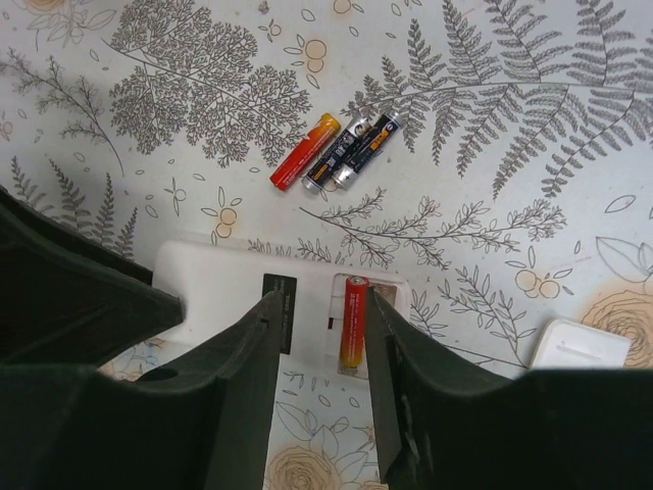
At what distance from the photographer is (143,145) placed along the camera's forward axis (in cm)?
22.6

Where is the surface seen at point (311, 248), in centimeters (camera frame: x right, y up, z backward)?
(-0.8, 0.0, -20.4)

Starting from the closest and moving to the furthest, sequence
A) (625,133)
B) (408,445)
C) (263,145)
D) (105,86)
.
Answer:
(408,445) → (625,133) → (263,145) → (105,86)

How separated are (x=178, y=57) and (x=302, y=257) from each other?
0.427 ft

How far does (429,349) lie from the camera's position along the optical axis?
0.09 meters

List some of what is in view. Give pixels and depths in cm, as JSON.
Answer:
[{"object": "white battery cover", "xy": [582, 345], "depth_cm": 17.2}]

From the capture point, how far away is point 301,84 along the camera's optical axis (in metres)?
0.20

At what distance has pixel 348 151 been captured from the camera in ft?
0.62

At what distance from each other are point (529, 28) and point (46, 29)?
0.27m

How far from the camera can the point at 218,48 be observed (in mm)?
212

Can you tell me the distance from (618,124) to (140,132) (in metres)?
0.24

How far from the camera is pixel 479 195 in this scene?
0.601 feet

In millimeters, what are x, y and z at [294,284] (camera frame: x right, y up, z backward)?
(-15, -16, -188)

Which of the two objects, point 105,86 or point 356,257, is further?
point 105,86

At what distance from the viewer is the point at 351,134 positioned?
0.19m

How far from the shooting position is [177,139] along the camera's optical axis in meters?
0.22

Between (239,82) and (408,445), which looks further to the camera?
(239,82)

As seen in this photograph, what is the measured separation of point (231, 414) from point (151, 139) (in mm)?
196
